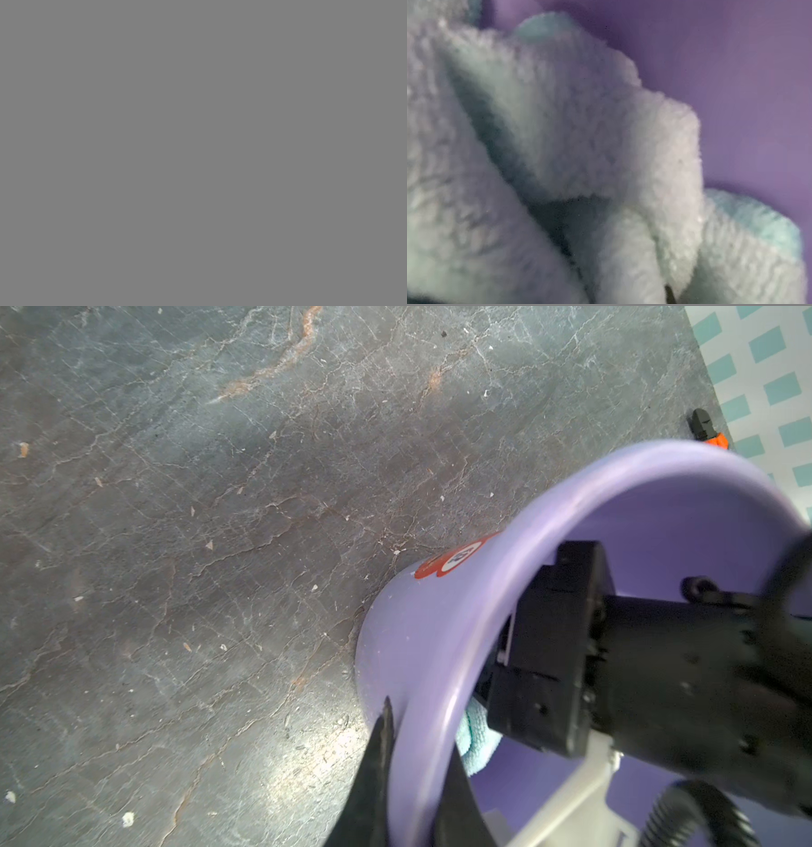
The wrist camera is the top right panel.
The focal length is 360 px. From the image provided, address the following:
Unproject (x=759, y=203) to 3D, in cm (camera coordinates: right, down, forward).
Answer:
(3.7, 1.2, 8.7)

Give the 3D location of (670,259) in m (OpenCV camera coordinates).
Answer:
(0.015, 0.023, 0.085)

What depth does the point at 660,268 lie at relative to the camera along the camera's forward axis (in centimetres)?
8.6

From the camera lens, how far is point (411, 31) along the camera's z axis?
0.203ft

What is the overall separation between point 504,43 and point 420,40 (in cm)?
1.4

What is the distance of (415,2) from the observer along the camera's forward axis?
0.223 feet

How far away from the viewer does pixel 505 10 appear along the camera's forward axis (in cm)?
8.1

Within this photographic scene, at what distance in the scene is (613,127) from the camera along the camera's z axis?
7.7cm

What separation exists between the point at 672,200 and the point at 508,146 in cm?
3.7

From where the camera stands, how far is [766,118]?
0.268 feet

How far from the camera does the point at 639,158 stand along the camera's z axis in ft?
0.257

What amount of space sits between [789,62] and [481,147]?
0.064 m

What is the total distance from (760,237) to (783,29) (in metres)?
0.045

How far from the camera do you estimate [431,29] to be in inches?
2.49

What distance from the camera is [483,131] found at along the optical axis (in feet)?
0.233

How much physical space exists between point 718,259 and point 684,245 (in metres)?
0.011

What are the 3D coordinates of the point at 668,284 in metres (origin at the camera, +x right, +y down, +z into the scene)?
(0.014, 0.029, 0.087)

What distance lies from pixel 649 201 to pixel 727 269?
0.089 feet
